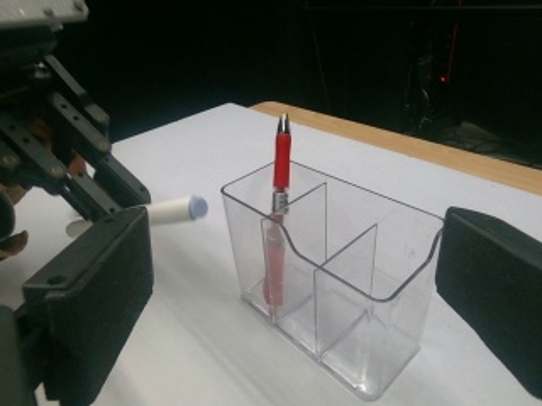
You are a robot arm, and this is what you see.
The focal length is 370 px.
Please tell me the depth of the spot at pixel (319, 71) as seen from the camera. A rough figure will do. 69 in
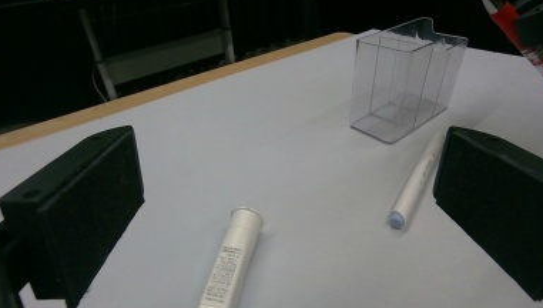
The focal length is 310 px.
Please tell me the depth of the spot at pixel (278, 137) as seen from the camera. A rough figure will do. 14 in
